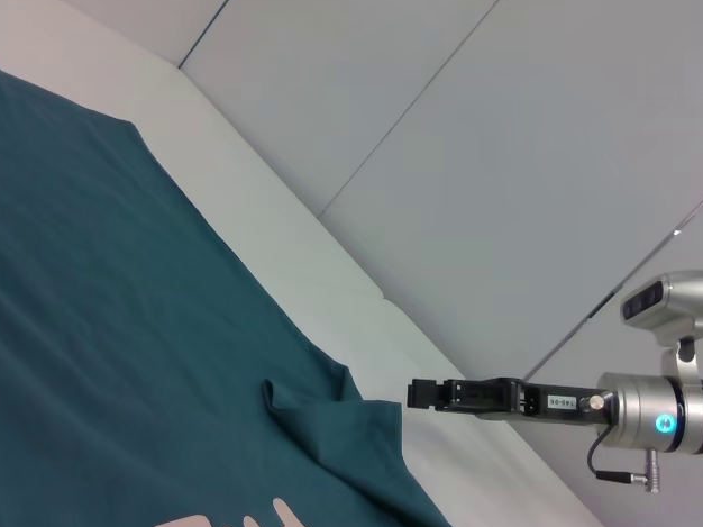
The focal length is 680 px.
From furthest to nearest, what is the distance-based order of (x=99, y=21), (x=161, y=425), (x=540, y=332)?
(x=99, y=21), (x=540, y=332), (x=161, y=425)

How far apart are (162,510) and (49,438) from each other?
57mm

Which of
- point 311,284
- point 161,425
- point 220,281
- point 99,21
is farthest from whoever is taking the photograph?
point 99,21

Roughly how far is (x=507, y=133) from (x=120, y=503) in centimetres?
73.8

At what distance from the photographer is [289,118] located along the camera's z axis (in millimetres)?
1063

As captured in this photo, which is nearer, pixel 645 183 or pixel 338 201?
pixel 645 183

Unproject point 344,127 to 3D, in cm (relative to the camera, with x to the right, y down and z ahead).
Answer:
(-1.1, -20.3, 101.9)

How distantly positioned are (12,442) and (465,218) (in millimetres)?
718

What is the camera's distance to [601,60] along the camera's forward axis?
85.4 cm

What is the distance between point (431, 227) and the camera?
0.94 meters

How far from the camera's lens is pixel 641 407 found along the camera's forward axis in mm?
501

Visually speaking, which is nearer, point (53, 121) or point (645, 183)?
point (53, 121)

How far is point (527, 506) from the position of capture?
25.42 inches

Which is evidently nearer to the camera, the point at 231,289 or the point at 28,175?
the point at 28,175

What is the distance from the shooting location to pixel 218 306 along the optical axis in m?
0.51

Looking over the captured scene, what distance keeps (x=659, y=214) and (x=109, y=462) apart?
70.7 cm

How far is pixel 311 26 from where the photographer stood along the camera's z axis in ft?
3.46

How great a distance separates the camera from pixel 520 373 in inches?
34.01

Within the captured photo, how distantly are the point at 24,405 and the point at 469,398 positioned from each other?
0.34 m

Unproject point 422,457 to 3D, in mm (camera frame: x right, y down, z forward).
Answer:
(58, 160, 563)

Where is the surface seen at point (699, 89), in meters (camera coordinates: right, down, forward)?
(0.400, -0.201, 0.802)

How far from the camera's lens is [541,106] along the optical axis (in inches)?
34.81

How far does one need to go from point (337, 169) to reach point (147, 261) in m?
0.56
